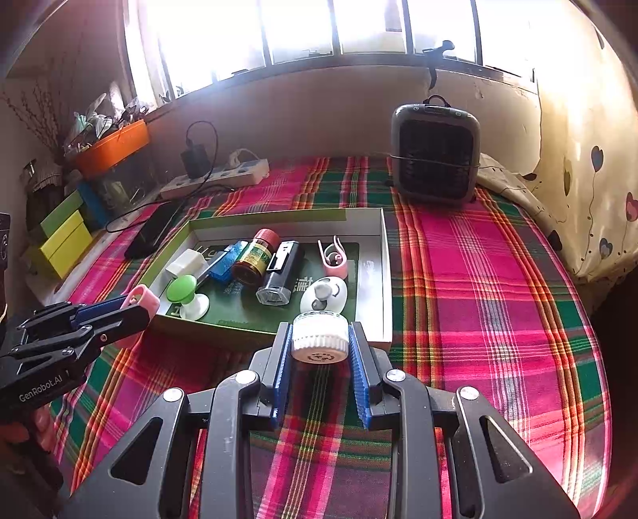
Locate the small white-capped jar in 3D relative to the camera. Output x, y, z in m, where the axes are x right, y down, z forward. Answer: [0.001, 0.032, 0.102]
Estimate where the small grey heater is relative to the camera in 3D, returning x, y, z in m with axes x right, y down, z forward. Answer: [0.146, -0.138, 0.256]
